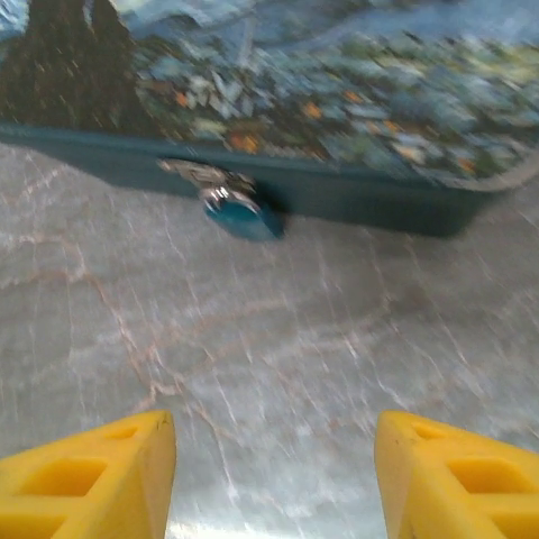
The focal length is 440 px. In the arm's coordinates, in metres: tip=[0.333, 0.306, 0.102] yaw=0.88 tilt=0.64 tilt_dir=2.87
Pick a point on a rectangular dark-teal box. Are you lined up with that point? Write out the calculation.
Rectangular dark-teal box: pixel (281, 78)
Where the gripper would land if lowered straight down: (336, 381)
Error right in the picture ≈ -0.001 m
Error up in the picture ≈ 0.084 m
Picture right, in the arm's axes = (cos(yaw), sin(yaw)) = (cos(0.88), sin(0.88)) = (0.637, 0.771)
Picture up, in the arm's axes = (-sin(yaw), cos(yaw)) = (-0.771, 0.637)
Move = error right × picture right + error up × picture up = -0.001 × (0.637, 0.771) + 0.084 × (-0.771, 0.637) = (-0.065, 0.053) m
New position = tip + move = (0.333, 0.306) + (-0.065, 0.053) = (0.268, 0.359) m
Length of the move = √((-0.065)² + 0.053²) = 0.084 m
Lined up (within 0.02 m)? 0.084 ≥ 0.02, so no
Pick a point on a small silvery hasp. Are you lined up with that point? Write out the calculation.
Small silvery hasp: pixel (184, 170)
Where the gripper would land if lowered straight down: (336, 381)
Error right in the picture ≈ -0.033 m
Error up in the picture ≈ 0.067 m
Picture right, in the arm's axes = (cos(yaw), sin(yaw)) = (cos(0.88), sin(0.88)) = (0.637, 0.771)
Picture up, in the arm's axes = (-sin(yaw), cos(yaw)) = (-0.771, 0.637)
Move = error right × picture right + error up × picture up = -0.033 × (0.637, 0.771) + 0.067 × (-0.771, 0.637) = (-0.073, 0.017) m
New position = tip + move = (0.333, 0.306) + (-0.073, 0.017) = (0.260, 0.323) m
Length of the move = √((-0.073)² + 0.017²) = 0.075 m
Lined up (within 0.02 m)? 0.075 ≥ 0.02, so no
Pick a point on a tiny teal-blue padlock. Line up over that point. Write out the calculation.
Tiny teal-blue padlock: pixel (243, 213)
Where the gripper would land if lowered straight down: (336, 381)
Error right in the picture ≈ -0.028 m
Error up in the picture ≈ 0.062 m
Picture right, in the arm's axes = (cos(yaw), sin(yaw)) = (cos(0.88), sin(0.88)) = (0.637, 0.771)
Picture up, in the arm's axes = (-sin(yaw), cos(yaw)) = (-0.771, 0.637)
Move = error right × picture right + error up × picture up = -0.028 × (0.637, 0.771) + 0.062 × (-0.771, 0.637) = (-0.066, 0.018) m
New position = tip + move = (0.333, 0.306) + (-0.066, 0.018) = (0.267, 0.324) m
Length of the move = √((-0.066)² + 0.018²) = 0.068 m
Lined up before the move (within 0.02 m)? 0.068 ≥ 0.02, so no
